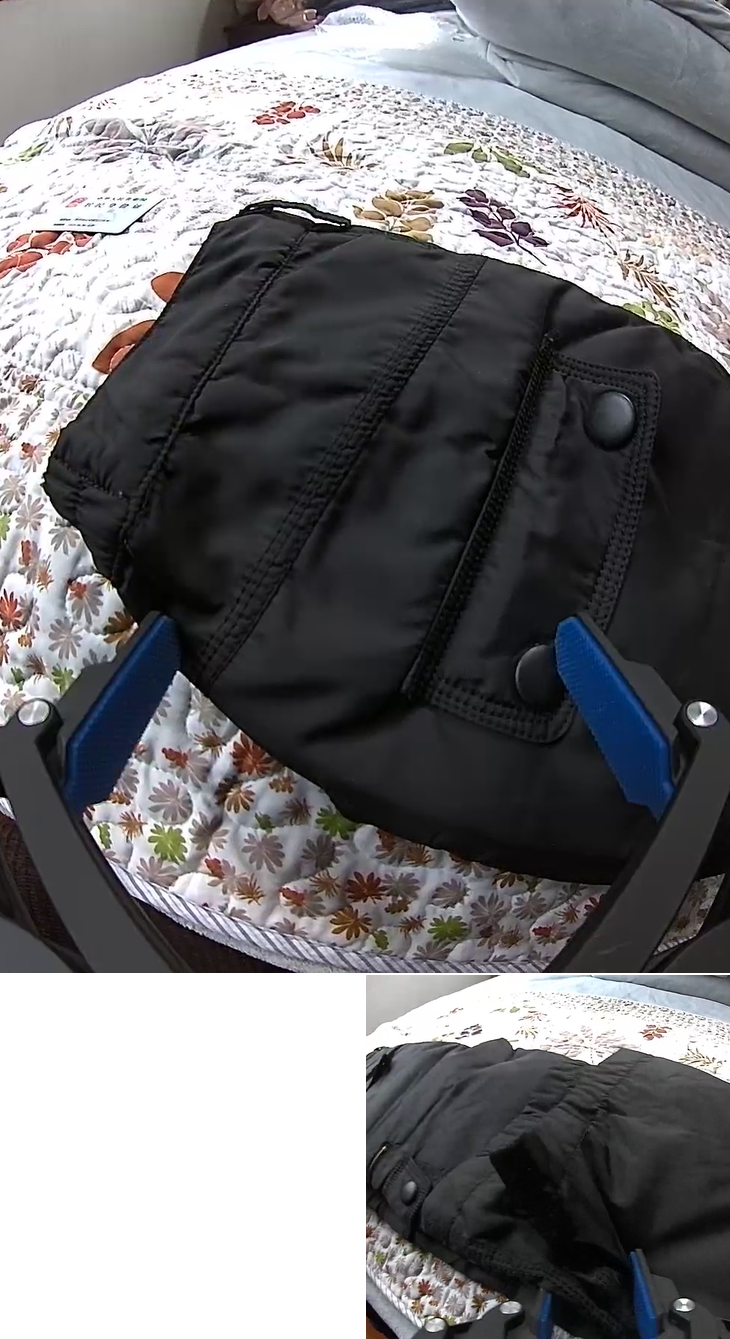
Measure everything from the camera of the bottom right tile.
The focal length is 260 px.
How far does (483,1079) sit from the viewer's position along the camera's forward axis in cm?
23.0

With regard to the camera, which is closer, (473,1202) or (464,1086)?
(473,1202)

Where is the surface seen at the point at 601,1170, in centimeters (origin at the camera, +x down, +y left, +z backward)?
(0.7, -2.9, -13.8)

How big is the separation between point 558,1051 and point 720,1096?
29.6 centimetres

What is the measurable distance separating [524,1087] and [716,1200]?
165mm

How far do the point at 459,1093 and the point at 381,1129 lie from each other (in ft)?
0.322

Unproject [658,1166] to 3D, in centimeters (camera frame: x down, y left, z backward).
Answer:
(0.4, -5.8, -12.7)

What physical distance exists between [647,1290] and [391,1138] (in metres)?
0.245

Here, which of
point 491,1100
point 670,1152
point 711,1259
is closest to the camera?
point 711,1259

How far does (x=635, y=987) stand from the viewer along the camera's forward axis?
74.1 centimetres

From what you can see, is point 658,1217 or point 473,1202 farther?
point 473,1202

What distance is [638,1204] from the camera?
0.404 feet

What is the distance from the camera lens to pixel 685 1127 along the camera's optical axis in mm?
136

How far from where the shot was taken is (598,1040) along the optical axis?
1.361ft

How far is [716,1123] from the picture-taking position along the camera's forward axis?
13.1cm

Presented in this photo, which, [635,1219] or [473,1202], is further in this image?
[473,1202]

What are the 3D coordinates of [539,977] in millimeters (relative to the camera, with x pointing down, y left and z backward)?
(-764, 73, -901)

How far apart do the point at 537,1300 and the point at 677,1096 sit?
5.69 inches

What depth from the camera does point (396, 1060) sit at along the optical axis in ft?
1.056

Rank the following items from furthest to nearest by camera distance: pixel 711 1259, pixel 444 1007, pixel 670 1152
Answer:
pixel 444 1007 → pixel 670 1152 → pixel 711 1259

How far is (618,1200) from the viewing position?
0.421 feet

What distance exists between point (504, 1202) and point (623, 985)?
0.954m

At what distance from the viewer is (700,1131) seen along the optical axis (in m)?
0.131
